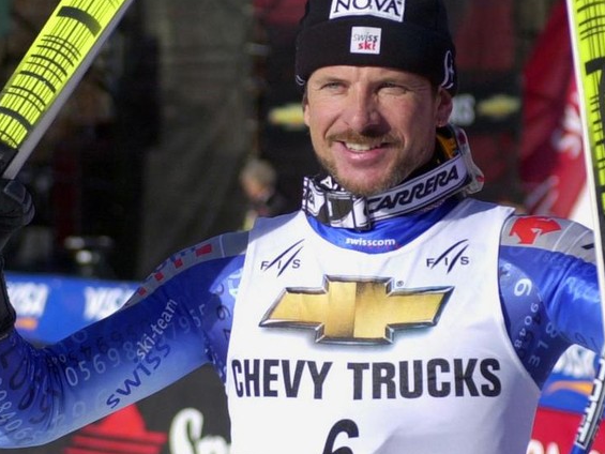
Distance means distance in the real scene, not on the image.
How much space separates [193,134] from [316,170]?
13.2 ft

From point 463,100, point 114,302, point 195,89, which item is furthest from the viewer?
point 195,89

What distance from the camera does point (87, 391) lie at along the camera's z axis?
6.30m

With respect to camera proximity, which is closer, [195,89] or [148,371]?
[148,371]

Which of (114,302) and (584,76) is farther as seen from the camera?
(114,302)

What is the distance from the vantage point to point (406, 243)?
6073 millimetres

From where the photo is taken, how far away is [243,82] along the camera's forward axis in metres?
24.6

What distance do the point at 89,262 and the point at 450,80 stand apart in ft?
56.4

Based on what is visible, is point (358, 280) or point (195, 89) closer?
point (358, 280)

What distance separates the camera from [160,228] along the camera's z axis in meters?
25.9

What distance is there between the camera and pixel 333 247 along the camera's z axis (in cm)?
614

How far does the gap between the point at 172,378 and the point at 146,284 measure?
0.69 feet

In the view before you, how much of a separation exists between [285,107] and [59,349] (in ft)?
52.4

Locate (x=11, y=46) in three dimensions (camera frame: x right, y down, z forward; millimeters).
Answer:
(-2817, -1745, 29421)

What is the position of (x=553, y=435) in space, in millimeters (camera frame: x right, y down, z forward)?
(825, 686, 9999)

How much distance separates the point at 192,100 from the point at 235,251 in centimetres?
1906

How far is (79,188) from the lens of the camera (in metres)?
26.6

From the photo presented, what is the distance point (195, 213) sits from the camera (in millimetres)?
25446

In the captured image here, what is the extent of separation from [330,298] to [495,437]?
1.62ft

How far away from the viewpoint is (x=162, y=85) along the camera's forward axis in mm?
25781

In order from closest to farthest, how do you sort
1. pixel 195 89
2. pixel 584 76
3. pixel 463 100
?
1. pixel 584 76
2. pixel 463 100
3. pixel 195 89

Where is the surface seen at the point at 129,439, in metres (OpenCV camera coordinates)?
(-0.66, 0.81, 11.56)

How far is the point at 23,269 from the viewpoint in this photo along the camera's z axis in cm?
2578
